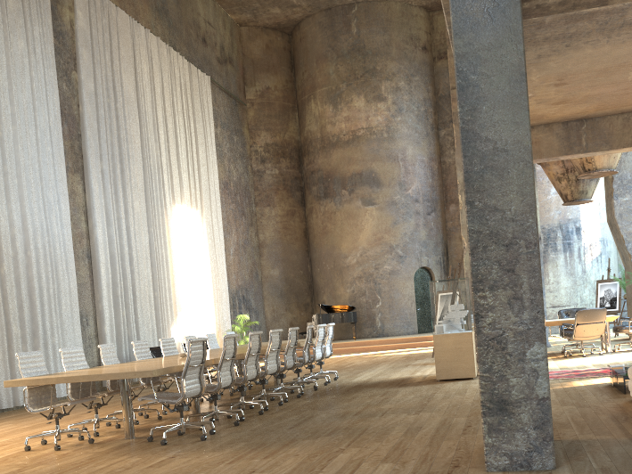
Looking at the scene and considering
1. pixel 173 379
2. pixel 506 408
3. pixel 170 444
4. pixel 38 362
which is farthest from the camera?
pixel 173 379

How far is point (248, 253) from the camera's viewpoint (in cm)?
2666

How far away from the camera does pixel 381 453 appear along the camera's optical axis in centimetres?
600

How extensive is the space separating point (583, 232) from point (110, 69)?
15.5 meters

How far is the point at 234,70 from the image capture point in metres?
27.6

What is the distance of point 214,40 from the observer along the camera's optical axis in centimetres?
2591

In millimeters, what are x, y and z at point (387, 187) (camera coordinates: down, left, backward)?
(-1625, -2406, -26906)

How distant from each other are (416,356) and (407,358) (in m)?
0.50

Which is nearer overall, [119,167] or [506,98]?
[506,98]

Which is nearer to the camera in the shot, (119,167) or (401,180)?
(119,167)

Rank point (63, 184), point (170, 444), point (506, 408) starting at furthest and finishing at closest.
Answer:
point (63, 184) → point (170, 444) → point (506, 408)

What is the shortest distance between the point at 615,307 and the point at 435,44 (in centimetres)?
1233

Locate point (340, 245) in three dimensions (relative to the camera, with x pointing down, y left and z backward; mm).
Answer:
(314, -830, -27205)

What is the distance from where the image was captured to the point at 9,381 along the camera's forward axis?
7591 mm

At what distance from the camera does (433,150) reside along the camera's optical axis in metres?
28.0

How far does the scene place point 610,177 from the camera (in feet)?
61.7

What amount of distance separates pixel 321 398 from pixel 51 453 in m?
4.17

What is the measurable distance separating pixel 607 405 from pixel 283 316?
2070 cm

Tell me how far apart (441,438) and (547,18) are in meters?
4.30

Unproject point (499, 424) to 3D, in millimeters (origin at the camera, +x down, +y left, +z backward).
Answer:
(1223, -1205, -5011)

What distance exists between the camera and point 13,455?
7637 millimetres

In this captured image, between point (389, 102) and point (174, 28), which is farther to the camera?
point (389, 102)

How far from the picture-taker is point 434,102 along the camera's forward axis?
93.2 feet
